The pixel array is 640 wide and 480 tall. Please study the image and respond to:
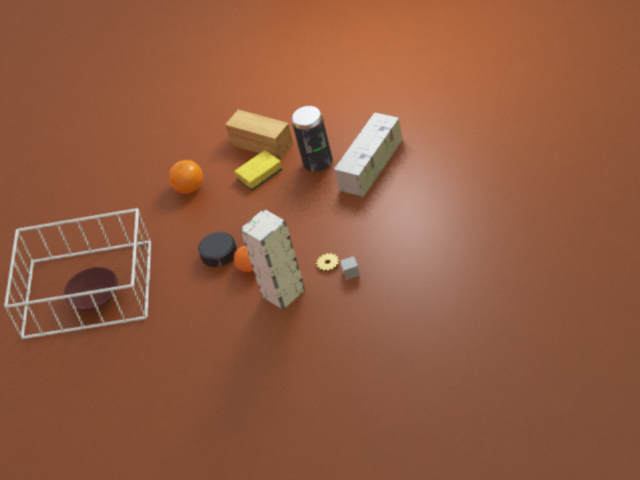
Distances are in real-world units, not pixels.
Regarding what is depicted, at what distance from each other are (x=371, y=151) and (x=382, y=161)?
56mm

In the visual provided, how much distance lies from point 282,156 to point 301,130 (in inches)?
6.45

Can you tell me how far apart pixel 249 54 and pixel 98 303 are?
890mm

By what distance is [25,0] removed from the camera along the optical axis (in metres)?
4.040

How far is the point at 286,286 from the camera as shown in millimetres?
2977

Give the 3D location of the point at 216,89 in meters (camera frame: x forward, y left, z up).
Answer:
(3.582, 0.267, 0.389)

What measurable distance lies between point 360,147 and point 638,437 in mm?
984

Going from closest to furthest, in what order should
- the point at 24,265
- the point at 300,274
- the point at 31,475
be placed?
1. the point at 31,475
2. the point at 300,274
3. the point at 24,265

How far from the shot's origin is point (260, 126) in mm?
3338

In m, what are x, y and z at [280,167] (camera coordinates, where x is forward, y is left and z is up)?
(3.310, 0.094, 0.173)

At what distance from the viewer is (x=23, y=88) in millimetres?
3742

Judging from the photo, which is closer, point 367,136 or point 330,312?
point 330,312

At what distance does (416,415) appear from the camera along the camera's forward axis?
2740 mm

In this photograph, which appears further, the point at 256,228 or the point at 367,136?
the point at 367,136

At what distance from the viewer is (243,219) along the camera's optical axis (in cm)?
322.4

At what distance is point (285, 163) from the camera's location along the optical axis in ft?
10.934

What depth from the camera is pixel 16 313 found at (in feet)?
10.328
